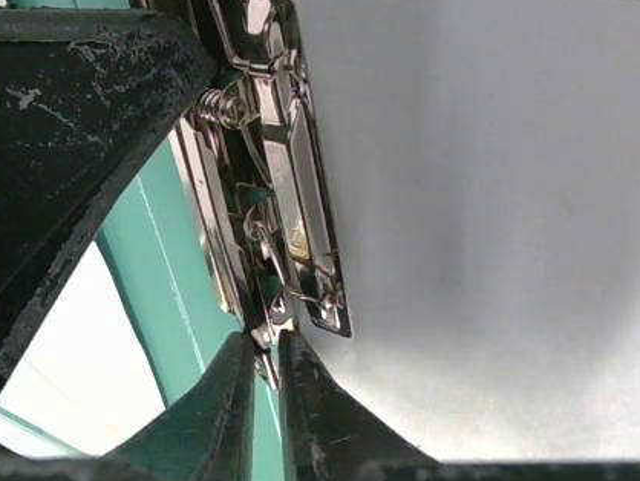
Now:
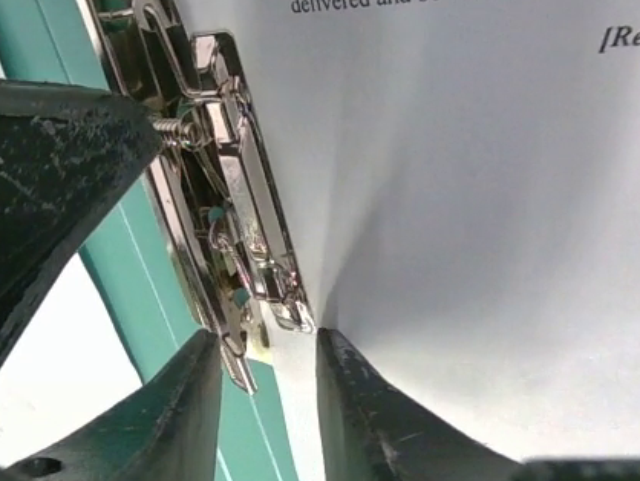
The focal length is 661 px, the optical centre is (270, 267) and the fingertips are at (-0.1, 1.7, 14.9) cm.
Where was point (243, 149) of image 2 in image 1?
[292, 135]
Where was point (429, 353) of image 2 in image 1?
[474, 384]
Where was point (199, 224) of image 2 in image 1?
[235, 206]
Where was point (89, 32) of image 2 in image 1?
out of view
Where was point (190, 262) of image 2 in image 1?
[221, 248]
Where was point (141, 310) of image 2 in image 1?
[158, 299]
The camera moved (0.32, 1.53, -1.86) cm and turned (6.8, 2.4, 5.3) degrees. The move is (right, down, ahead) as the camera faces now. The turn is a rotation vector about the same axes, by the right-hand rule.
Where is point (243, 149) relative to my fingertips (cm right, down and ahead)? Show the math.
Same point in image 1: (292, 135)
Lens distortion: small
With the camera's turn undone = (292, 135) rotated by (-6.8, -2.4, -5.3) degrees = (256, 215)
Parallax in y = 215 − 149 = 66 px
Pixels from centre = 215 − 267 = -52 px
Depth = (focal length × move down − pixels from centre × move ahead) / parallax = (661 × 1.53 − (-52) × (-1.86)) / 66 = (1011.33 − 96.72) / 66 = 914.61 / 66 = 13.9 cm
Right of the camera = (x − centre x) × depth / focal length = (243 − 270) × 13.9 / 661 = -0.6 cm
Down from the camera = (y − centre y) × depth / focal length = (149 − 267) × 13.9 / 661 = -2.5 cm
Offset = (right, down, depth) − fingertips = (-0.6, -2.5, 13.9) − (-0.1, 1.7, 14.9) = (-0.5, -4.2, -1.0) cm
Between the fingers? no
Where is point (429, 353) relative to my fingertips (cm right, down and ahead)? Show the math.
Same point in image 1: (474, 384)
Lens distortion: small
With the camera's turn undone = (474, 384) rotated by (-6.8, -2.4, -5.3) degrees = (463, 446)
Parallax in y = 446 − 353 = 93 px
Pixels from centre = 446 − 267 = 179 px
Depth = (focal length × move down − pixels from centre × move ahead) / parallax = (661 × 1.53 − 179 × (-1.86)) / 93 = (1011.33 − (-332.94)) / 93 = 1344.27 / 93 = 14.5 cm
Right of the camera = (x − centre x) × depth / focal length = (429 − 270) × 14.5 / 661 = 3.5 cm
Down from the camera = (y − centre y) × depth / focal length = (353 − 267) × 14.5 / 661 = 1.9 cm
Offset = (right, down, depth) − fingertips = (3.5, 1.9, 14.5) − (-0.1, 1.7, 14.9) = (3.6, 0.2, -0.4) cm
Between the fingers? maybe
